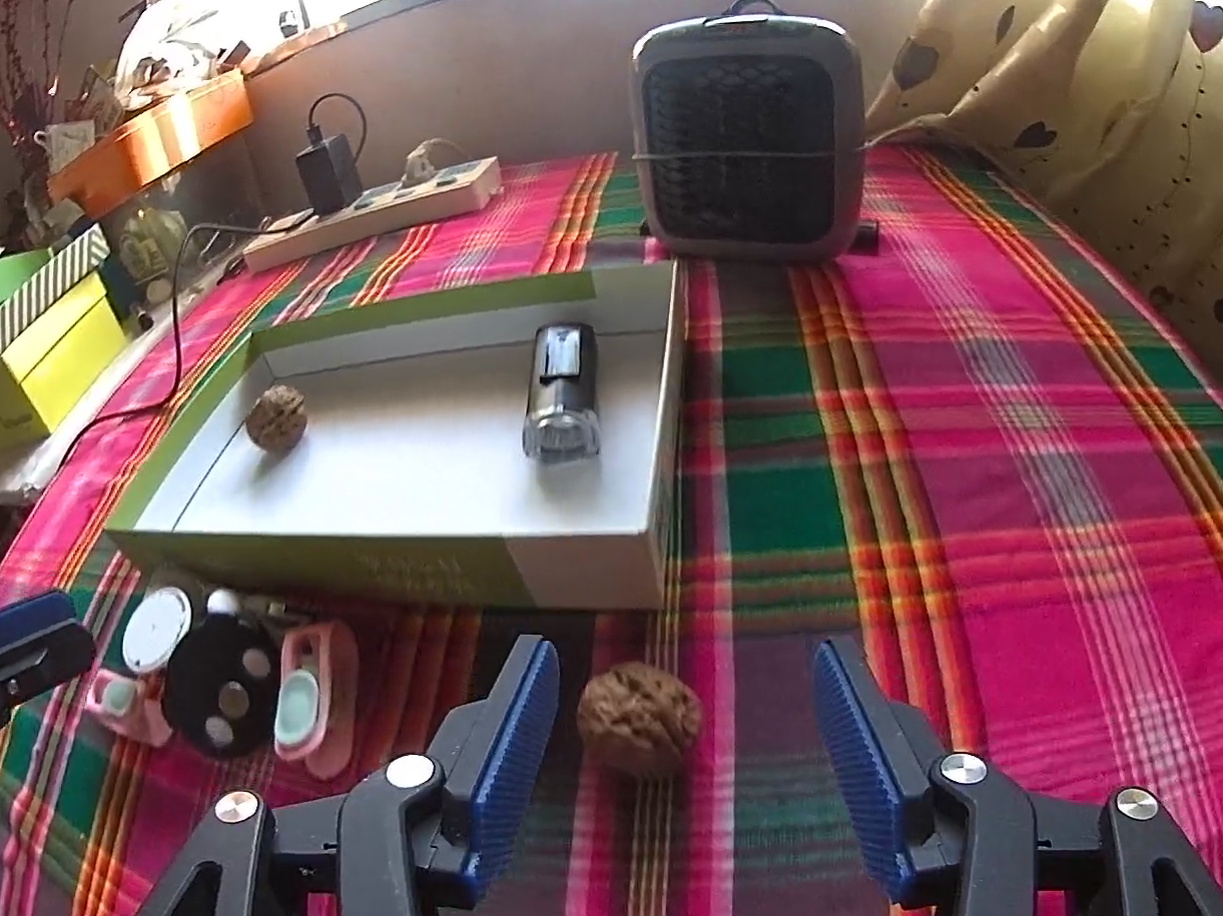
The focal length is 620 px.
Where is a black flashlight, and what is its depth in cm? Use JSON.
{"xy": [562, 397], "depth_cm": 21.1}
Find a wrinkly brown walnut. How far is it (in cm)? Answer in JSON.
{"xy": [640, 718], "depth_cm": 13.1}
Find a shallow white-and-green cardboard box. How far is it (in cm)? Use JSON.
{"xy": [585, 568], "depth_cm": 16.0}
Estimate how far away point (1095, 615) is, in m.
0.15
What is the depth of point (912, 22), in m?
0.42
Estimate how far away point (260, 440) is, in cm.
23.3
